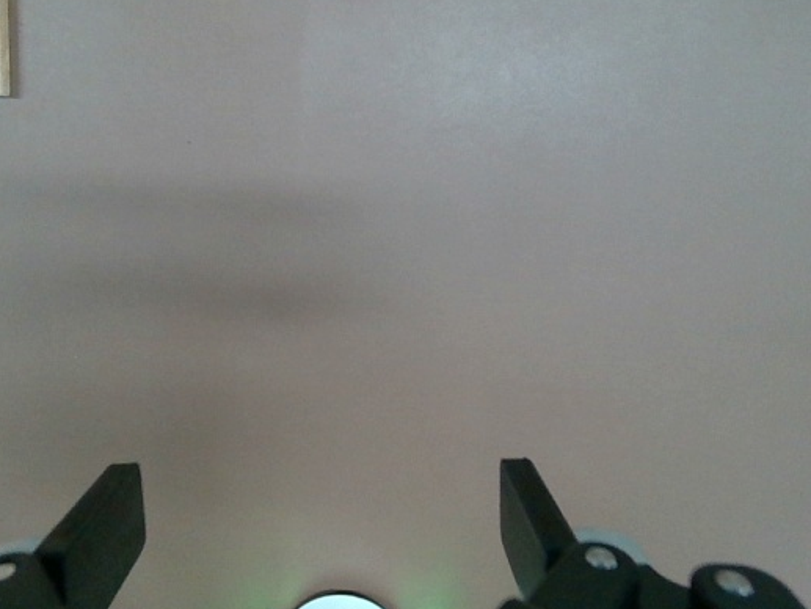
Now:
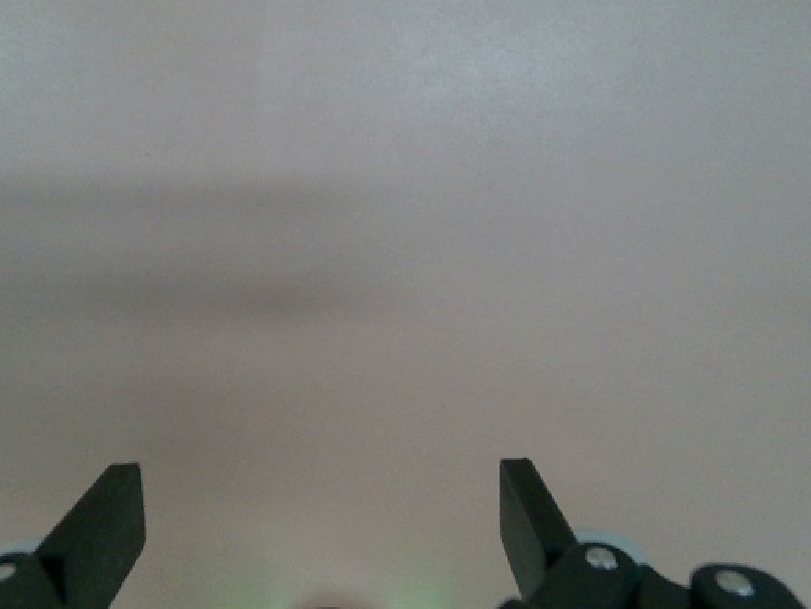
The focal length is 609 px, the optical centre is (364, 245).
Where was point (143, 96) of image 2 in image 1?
[188, 86]
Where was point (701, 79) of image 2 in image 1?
[724, 91]
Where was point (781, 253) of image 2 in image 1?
[795, 262]
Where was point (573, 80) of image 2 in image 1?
[600, 87]
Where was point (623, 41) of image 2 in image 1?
[650, 52]
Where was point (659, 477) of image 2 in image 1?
[667, 476]
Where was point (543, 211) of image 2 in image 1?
[566, 211]
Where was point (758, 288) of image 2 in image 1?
[771, 295]
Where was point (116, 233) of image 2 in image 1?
[155, 216]
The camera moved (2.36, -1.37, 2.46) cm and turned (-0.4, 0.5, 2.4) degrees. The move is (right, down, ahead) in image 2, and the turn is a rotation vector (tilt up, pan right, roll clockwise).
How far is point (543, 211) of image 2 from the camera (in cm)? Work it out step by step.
Same point in image 1: (566, 211)
Lens distortion: small
Corrected for the turn = (566, 211) rotated by (0.4, -0.5, -2.4) degrees = (559, 199)
Parallax in x = 559 - 543 = 16 px
Pixels from centre = 559 - 364 = 195 px
Depth = (focal length * move right - pixels from centre * move ahead) / parallax = (609 * 2.36 - 195 * 2.46) / 16 = (1437.24 - 479.7) / 16 = 957.54 / 16 = 59.8 cm
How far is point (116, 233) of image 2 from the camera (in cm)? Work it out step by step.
Same point in image 1: (155, 216)
Lens distortion: small
Corrected for the turn = (155, 216) rotated by (0.4, -0.5, -2.4) degrees = (148, 221)
Parallax in x = 148 - 116 = 32 px
Pixels from centre = 148 - 364 = -216 px
Depth = (focal length * move right - pixels from centre * move ahead) / parallax = (609 * 2.36 - (-216) * 2.46) / 32 = (1437.24 - (-531.36)) / 32 = 1968.6 / 32 = 61.5 cm
